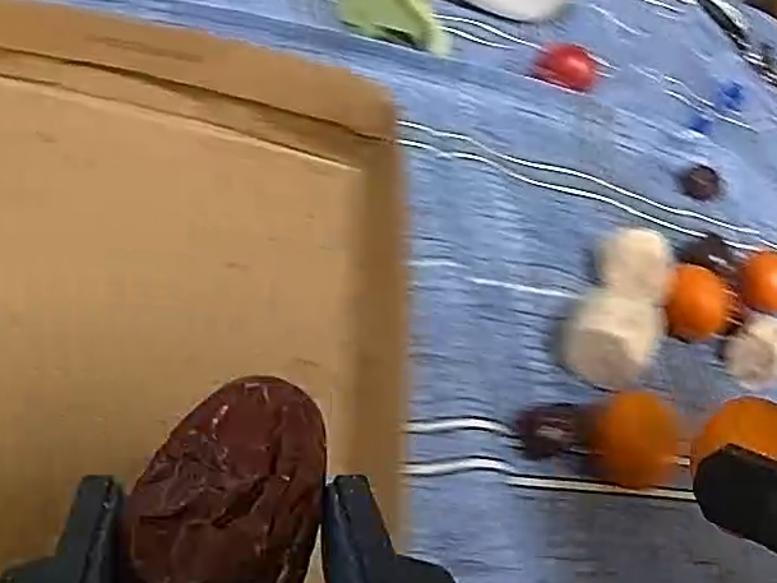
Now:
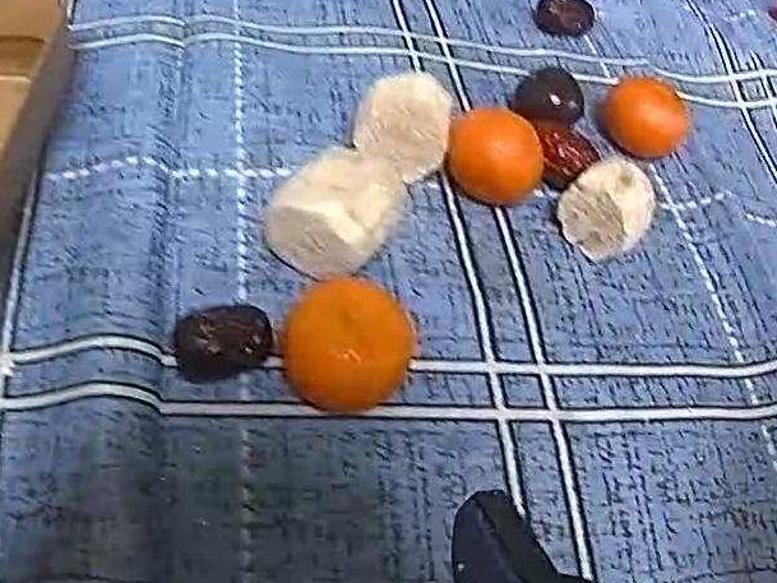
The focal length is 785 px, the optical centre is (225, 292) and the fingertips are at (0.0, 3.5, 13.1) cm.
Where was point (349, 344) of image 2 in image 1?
[654, 441]
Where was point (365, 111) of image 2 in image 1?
[614, 254]
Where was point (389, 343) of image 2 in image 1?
[673, 442]
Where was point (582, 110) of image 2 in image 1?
[731, 270]
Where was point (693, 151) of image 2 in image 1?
out of view
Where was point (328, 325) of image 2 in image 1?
[638, 426]
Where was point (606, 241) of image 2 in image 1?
[762, 378]
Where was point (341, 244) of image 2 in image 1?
[629, 363]
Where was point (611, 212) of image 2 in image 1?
[771, 357]
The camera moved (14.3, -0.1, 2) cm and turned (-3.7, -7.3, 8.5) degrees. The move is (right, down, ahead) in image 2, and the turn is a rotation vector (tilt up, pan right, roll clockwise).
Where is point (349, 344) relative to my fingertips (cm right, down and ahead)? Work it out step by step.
In image 1: (654, 441)
Lens distortion: too large to triangulate
Depth by eye ≈ 18.4 cm
Right of the camera = (x − centre x) × depth / focal length = (349 − 225) × 18.4 / 785 = 2.9 cm
Down from the camera = (y − centre y) × depth / focal length = (344 − 292) × 18.4 / 785 = 1.2 cm
From the fingertips = (right, down, depth) − fingertips = (2.9, 1.2, 18.4) − (0.0, 3.5, 13.1) = (2.9, -2.3, 5.3) cm
Would closing now pinch that exact spot? no
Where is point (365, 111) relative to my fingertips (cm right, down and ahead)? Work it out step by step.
In image 1: (614, 254)
Lens distortion: too large to triangulate
Depth by eye ≈ 24.4 cm
Right of the camera ≈ 4.5 cm
Down from the camera ≈ -5.8 cm
From the fingertips = (right, down, depth) − fingertips = (4.5, -5.8, 24.4) − (0.0, 3.5, 13.1) = (4.5, -9.3, 11.3) cm
Would closing now pinch that exact spot? no
